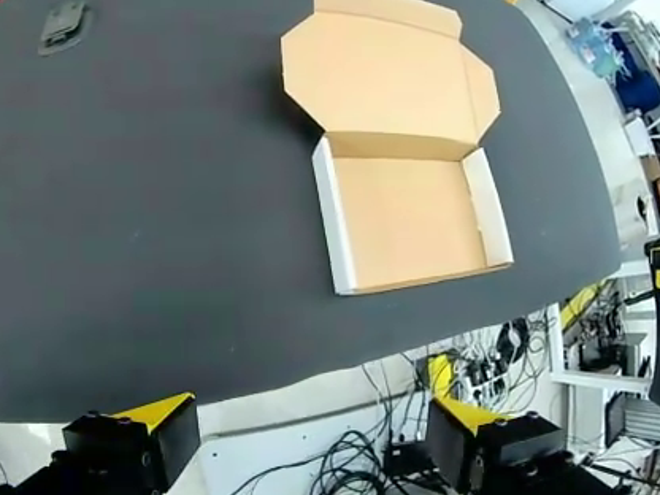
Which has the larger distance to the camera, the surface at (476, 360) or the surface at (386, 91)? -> Between the surface at (386, 91) and the surface at (476, 360), the one that lies farther from the camera is the surface at (476, 360).
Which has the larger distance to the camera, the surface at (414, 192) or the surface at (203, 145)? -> Between the surface at (203, 145) and the surface at (414, 192), the one that lies farther from the camera is the surface at (414, 192).
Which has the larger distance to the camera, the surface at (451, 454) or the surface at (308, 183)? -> Between the surface at (308, 183) and the surface at (451, 454), the one that lies farther from the camera is the surface at (308, 183).
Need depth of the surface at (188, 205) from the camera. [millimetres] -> The z-distance from the camera to the surface at (188, 205) is 284 millimeters.
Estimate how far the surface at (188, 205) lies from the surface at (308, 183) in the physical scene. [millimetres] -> distance from the surface at (308, 183) to the surface at (188, 205) is roughly 116 millimeters
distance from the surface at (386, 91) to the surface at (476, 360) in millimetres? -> The distance from the surface at (386, 91) to the surface at (476, 360) is 1199 millimeters.
